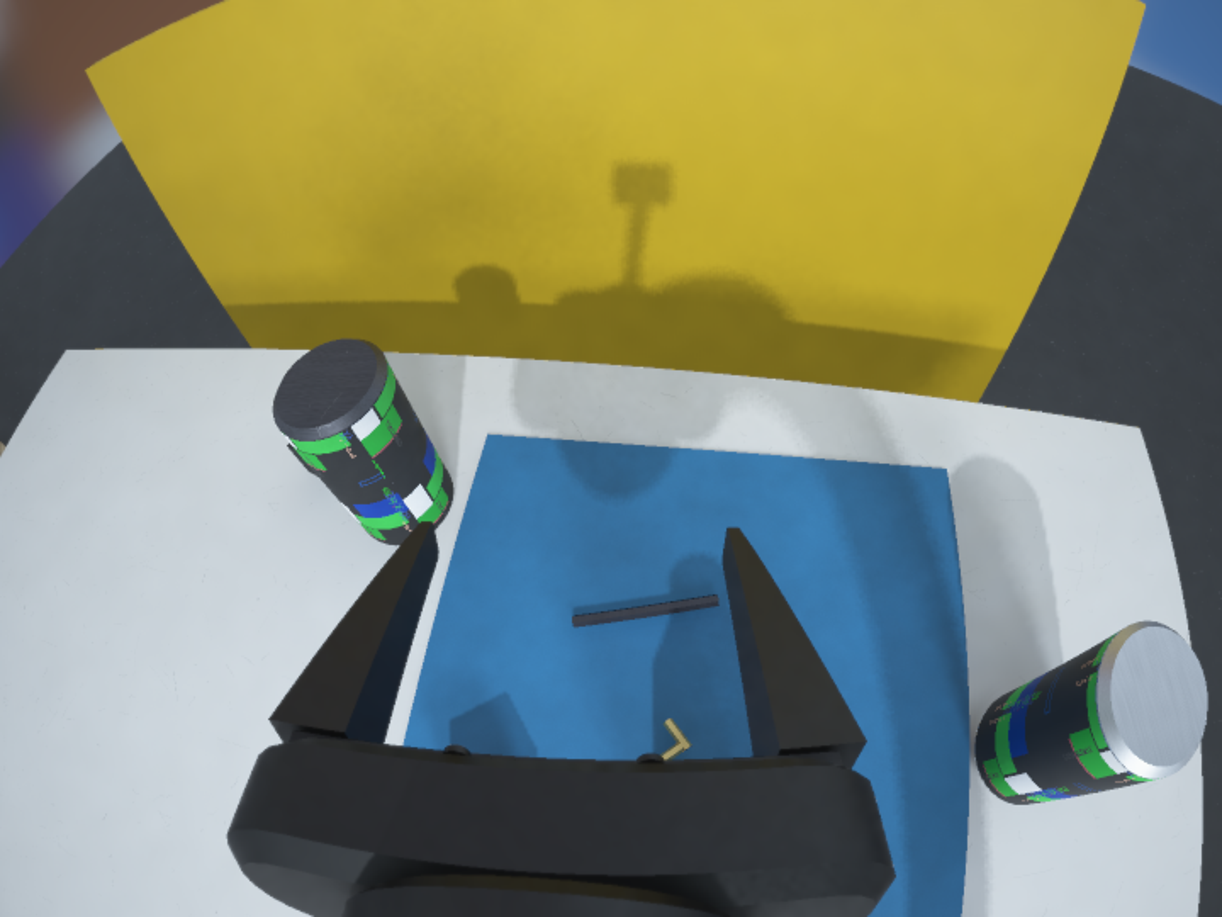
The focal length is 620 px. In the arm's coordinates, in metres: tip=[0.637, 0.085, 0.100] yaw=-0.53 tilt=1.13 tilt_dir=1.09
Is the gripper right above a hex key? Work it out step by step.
Hex key: pixel (678, 739)
Going straight down, the gripper lands at: (621, 673)
Error right in the image ~ 0.029 m
Error up in the image ~ -0.036 m
Image right, in the arm's axes = (cos(yaw), sin(yaw)) = (cos(-0.53), sin(-0.53)) = (0.863, -0.506)
Image up, in the arm's axes = (-sin(yaw), cos(yaw)) = (0.506, 0.863)
Move = error right * image right + error up * image up = 0.029 * (0.863, -0.506) + (-0.036) * (0.506, 0.863) = (0.007, -0.046) m
Target = tip + move = (0.637, 0.085) + (0.007, -0.046) = (0.644, 0.039) m
Distance to move = sqrt(0.007**2 + (-0.046)**2) = 0.047 m
Lined up (within 0.02 m)? 0.047 >= 0.02, so no
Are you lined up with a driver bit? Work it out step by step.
Driver bit: pixel (645, 610)
Going straight down, the gripper lands at: (621, 673)
Error right in the image ~ 0.013 m
Error up in the image ~ 0.033 m
Image right, in the arm's axes = (cos(yaw), sin(yaw)) = (cos(-0.53), sin(-0.53)) = (0.863, -0.506)
Image up, in the arm's axes = (-sin(yaw), cos(yaw)) = (0.506, 0.863)
Move = error right * image right + error up * image up = 0.013 * (0.863, -0.506) + 0.033 * (0.506, 0.863) = (0.028, 0.022) m
Target = tip + move = (0.637, 0.085) + (0.028, 0.022) = (0.665, 0.107) m
Distance to move = sqrt(0.028**2 + 0.022**2) = 0.036 m
Lined up (within 0.02 m)? 0.036 >= 0.02, so no
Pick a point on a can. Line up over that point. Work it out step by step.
Can: pixel (364, 438)
Going straight down, the gripper lands at: (621, 673)
Error right in the image ~ -0.118 m
Error up in the image ~ 0.084 m
Image right, in the arm's axes = (cos(yaw), sin(yaw)) = (cos(-0.53), sin(-0.53)) = (0.863, -0.506)
Image up, in the arm's axes = (-sin(yaw), cos(yaw)) = (0.506, 0.863)
Move = error right * image right + error up * image up = -0.118 * (0.863, -0.506) + 0.084 * (0.506, 0.863) = (-0.059, 0.132) m
Target = tip + move = (0.637, 0.085) + (-0.059, 0.132) = (0.578, 0.217) m
Distance to move = sqrt((-0.059)**2 + 0.132**2) = 0.145 m
Lined up already (within 0.02 m)? 0.145 >= 0.02, so no
